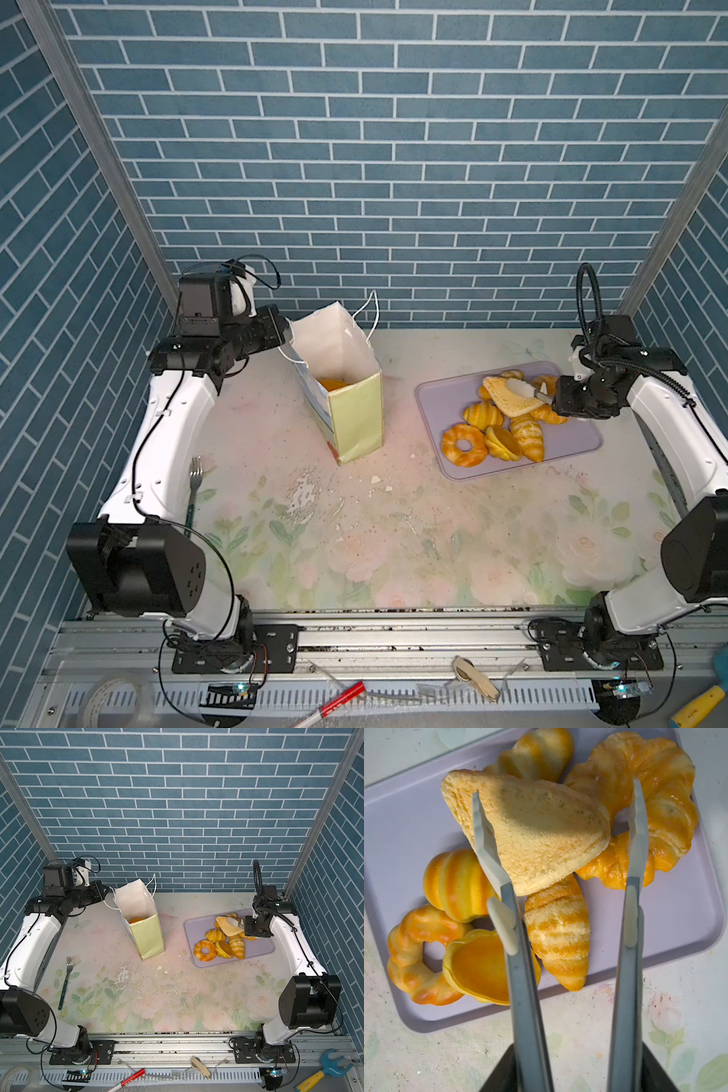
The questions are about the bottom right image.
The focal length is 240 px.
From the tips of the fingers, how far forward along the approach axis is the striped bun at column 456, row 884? ~14.7 cm
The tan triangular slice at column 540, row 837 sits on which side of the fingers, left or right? left
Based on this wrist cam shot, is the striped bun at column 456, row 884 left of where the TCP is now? yes
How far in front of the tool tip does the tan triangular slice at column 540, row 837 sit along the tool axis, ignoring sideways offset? ~14.7 cm
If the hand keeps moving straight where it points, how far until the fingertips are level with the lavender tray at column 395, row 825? ~23.2 cm
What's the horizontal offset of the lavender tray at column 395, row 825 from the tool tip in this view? left by 20.4 cm
